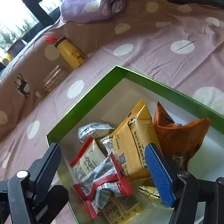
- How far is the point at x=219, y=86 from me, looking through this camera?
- roughly 0.214 m
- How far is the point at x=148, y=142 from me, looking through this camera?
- roughly 0.148 m
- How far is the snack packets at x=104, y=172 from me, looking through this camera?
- roughly 0.179 m
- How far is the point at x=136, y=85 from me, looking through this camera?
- roughly 0.275 m
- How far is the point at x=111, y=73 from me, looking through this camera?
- roughly 0.275 m
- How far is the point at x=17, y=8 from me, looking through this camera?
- roughly 0.789 m
